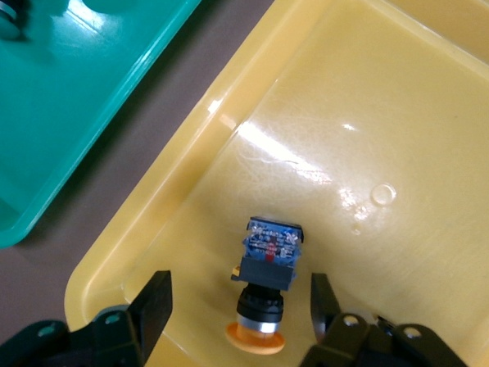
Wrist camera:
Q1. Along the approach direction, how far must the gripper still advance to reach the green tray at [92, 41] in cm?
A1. 10

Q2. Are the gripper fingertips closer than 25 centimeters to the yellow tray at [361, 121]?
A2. Yep.

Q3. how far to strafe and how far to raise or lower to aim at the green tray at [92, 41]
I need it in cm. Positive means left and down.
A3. (12, -15)

